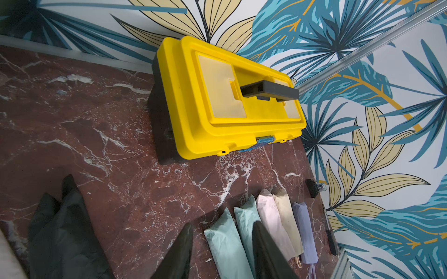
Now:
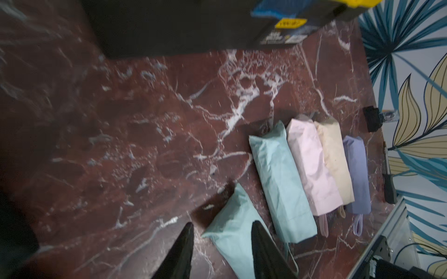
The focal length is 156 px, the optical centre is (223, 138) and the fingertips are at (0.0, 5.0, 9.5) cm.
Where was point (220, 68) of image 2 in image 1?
[216, 162]
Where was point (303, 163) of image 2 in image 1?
[267, 224]
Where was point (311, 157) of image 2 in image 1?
[272, 220]
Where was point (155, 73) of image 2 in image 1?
[182, 169]
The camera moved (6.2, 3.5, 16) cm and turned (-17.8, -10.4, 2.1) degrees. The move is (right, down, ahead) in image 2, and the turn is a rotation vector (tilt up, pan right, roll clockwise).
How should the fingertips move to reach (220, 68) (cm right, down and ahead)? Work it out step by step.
In image 1: (216, 162)
Lens distortion: small, but non-square pixels can throw off triangulation
Depth by eye ≈ 25.1 cm
Right of the camera ≈ -0.4 cm
Down from the camera ≈ -10.7 cm
From the fingertips = (right, down, depth) - fingertips = (-0.4, -10.7, 25.1) - (0.0, 5.0, 9.5) = (-0.4, -15.7, 15.6) cm
Between the fingers? no
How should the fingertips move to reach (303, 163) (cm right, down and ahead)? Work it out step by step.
In image 1: (267, 224)
Lens distortion: small
With the camera's turn undone = (267, 224) rotated by (17.8, 10.4, -2.1) degrees = (295, 170)
Disparity in x = 295 - 303 = -8 px, too small to triangulate
Depth by eye ≈ 27.3 cm
Right of the camera ≈ 14.0 cm
Down from the camera ≈ 4.0 cm
From the fingertips = (right, down, depth) - fingertips = (14.0, 4.0, 27.3) - (0.0, 5.0, 9.5) = (14.0, -1.0, 17.8) cm
Between the fingers? no
